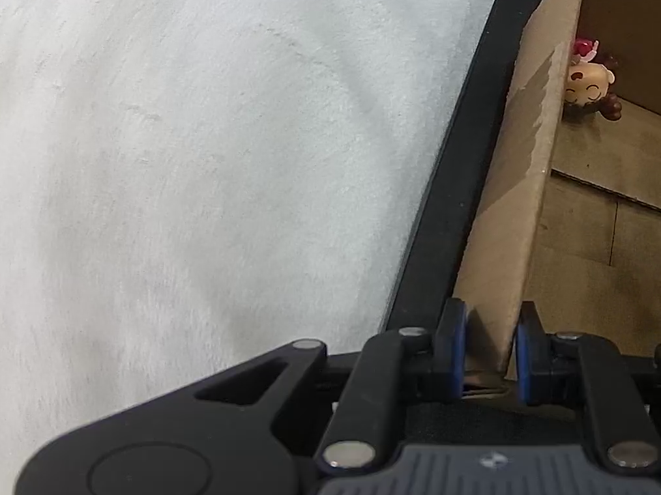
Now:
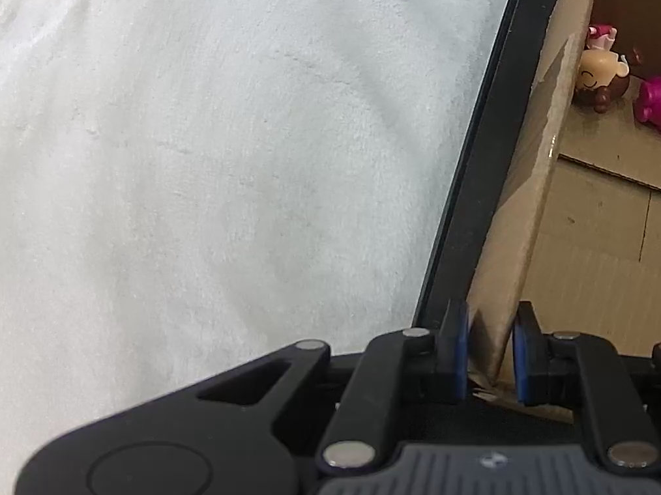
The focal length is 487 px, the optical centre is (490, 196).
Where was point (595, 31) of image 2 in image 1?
[580, 42]
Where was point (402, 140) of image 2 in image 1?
[378, 128]
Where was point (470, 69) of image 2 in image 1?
[448, 65]
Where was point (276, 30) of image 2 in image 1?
[256, 6]
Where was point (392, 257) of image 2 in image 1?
[363, 244]
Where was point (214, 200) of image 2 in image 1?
[181, 172]
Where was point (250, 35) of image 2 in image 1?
[230, 8]
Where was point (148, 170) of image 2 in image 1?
[113, 136]
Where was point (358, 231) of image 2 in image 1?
[330, 215]
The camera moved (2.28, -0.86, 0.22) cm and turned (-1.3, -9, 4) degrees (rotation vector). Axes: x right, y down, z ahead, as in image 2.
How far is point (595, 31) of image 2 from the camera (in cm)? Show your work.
Same point in image 1: (580, 42)
Lens distortion: too large to triangulate
Depth ≈ 22.3 cm
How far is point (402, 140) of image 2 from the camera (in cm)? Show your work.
Same point in image 1: (378, 128)
Lens distortion: small
With the camera's turn undone = (378, 128) rotated by (1.3, 9, -4) degrees = (451, 124)
Shift in x = 451 - 402 = 49 px
Pixels from centre = 451 - 490 = -39 px
Depth = (focal length × move right - pixels from centre × move ahead) / shift = (487 × 2.28 - (-39) × 0.22) / 49 = (1110.36 - (-8.58)) / 49 = 1118.94 / 49 = 22.8 cm
